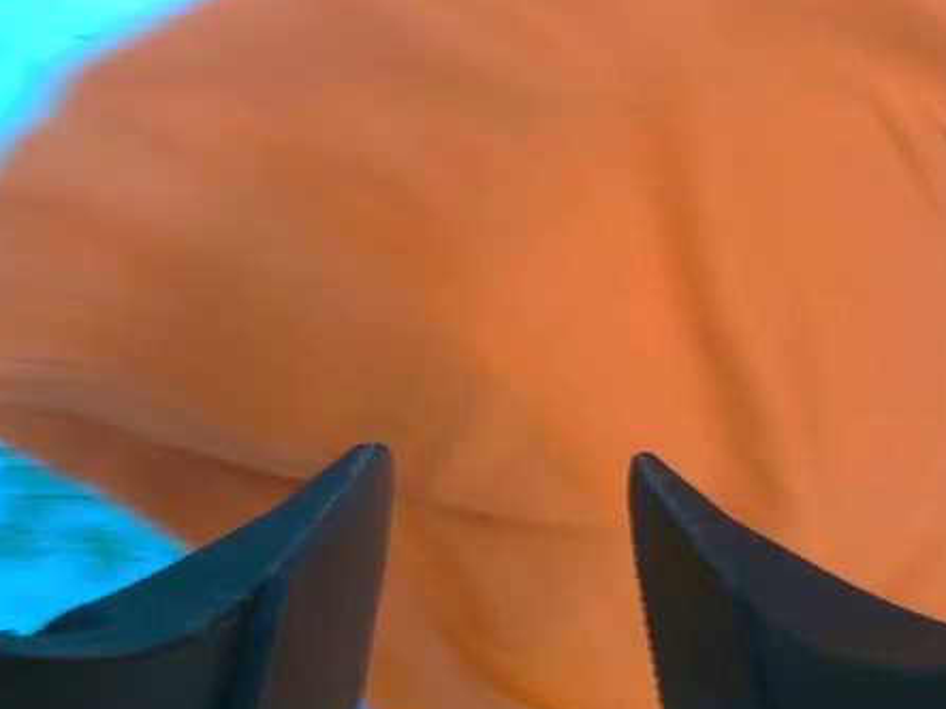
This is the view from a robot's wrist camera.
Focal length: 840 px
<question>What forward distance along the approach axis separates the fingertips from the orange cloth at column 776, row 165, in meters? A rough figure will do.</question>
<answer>0.11 meters</answer>
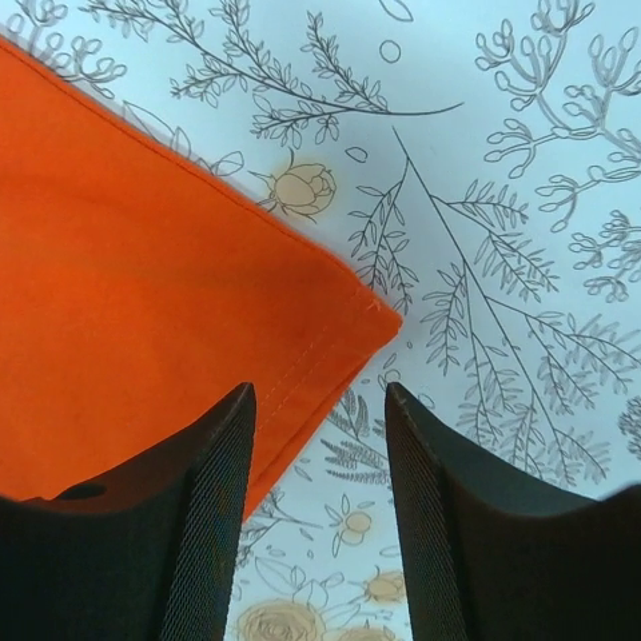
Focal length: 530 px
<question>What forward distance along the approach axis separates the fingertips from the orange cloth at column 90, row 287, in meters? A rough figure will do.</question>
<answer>0.04 meters</answer>
